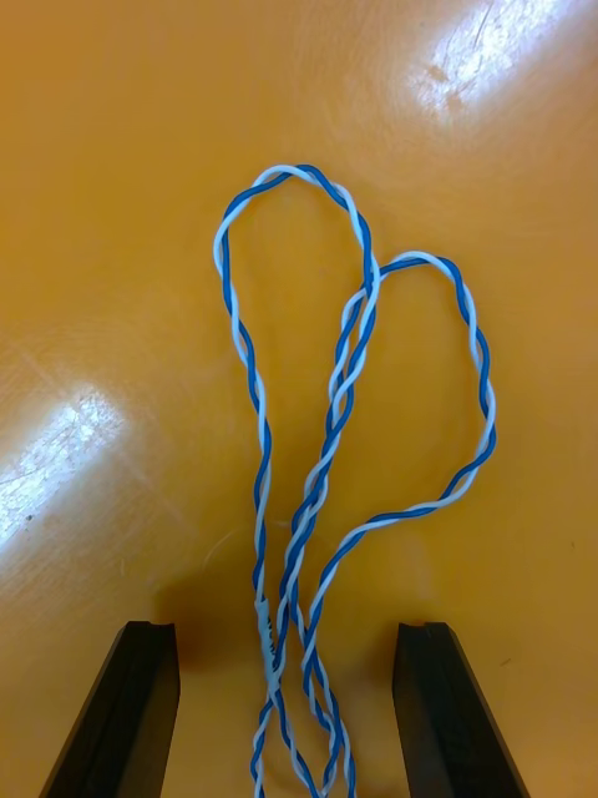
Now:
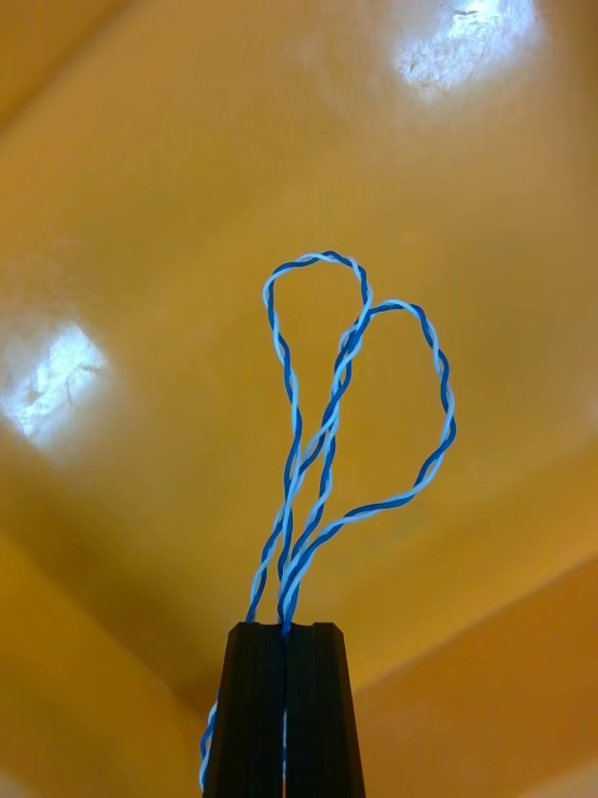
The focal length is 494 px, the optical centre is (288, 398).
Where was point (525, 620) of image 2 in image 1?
out of view
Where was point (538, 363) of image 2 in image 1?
out of view
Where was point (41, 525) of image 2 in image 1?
out of view
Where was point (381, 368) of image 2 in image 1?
[365, 574]
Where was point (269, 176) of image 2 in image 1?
[122, 258]
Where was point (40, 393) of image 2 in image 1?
out of view
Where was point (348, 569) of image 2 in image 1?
out of view
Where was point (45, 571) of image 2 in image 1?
out of view
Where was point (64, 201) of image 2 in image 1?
out of view
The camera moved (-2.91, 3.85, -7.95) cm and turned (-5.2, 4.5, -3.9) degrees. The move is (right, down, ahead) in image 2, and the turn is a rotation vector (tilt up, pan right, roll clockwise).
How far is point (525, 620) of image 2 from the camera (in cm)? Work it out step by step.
Match in image 1: out of view, so can't triangulate
Depth ~ 20.8 cm
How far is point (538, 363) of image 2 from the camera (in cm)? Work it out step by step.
Match in image 1: out of view, so can't triangulate
Depth ~ 18.2 cm
